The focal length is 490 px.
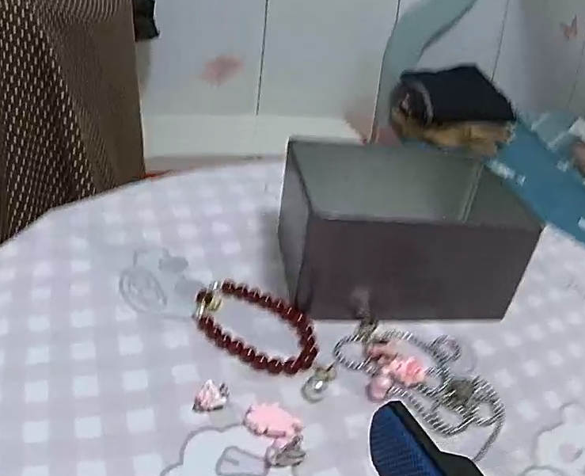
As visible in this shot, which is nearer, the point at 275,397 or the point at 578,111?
the point at 275,397

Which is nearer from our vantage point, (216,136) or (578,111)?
(216,136)

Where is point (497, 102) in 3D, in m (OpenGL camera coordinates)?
(0.596, 0.378, -1.258)

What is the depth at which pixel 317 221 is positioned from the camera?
0.232 m

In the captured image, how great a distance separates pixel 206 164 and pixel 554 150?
1.116 metres

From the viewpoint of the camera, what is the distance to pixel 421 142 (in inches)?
50.68

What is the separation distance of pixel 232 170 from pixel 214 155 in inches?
30.41

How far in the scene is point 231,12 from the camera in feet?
4.074

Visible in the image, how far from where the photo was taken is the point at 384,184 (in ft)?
1.072

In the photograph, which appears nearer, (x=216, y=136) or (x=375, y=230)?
(x=375, y=230)

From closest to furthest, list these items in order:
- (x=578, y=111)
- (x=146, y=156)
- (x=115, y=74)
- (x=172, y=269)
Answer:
(x=172, y=269) < (x=115, y=74) < (x=146, y=156) < (x=578, y=111)

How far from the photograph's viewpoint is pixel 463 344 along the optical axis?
0.871 ft

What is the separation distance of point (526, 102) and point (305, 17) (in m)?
0.858

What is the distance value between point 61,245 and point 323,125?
1.173 meters

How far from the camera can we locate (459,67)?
1.330m

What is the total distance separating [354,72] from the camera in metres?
1.413

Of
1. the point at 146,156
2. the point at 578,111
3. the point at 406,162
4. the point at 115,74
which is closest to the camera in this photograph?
the point at 406,162

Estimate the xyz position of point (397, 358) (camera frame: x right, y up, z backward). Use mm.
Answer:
(57, -61, -245)

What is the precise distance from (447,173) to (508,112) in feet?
3.651

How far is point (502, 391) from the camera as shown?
0.239m

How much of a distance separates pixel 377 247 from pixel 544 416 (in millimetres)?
133

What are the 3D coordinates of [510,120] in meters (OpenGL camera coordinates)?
(0.642, 0.333, -1.275)

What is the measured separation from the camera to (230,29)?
126.9 cm
